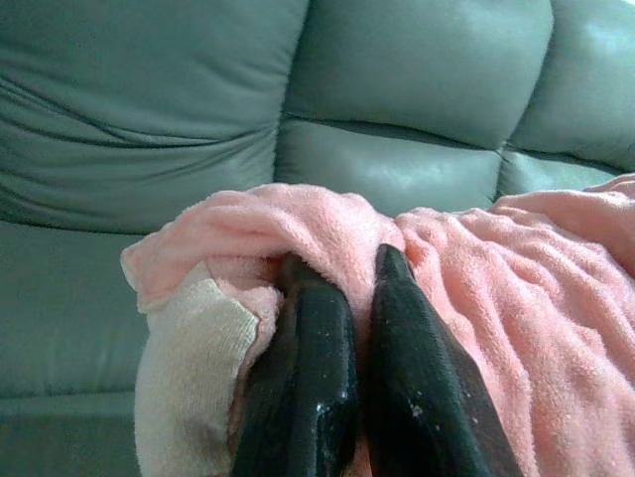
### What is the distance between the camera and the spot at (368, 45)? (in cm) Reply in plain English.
About 74.3 centimetres from the camera.

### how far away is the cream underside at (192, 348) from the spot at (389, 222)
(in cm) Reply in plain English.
I'd say 6.8 centimetres.

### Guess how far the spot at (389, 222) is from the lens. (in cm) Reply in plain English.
11.9 centimetres from the camera.

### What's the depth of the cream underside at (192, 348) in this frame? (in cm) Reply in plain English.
Depth: 7.2 centimetres.

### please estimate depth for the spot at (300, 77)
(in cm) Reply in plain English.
About 77.6 centimetres.

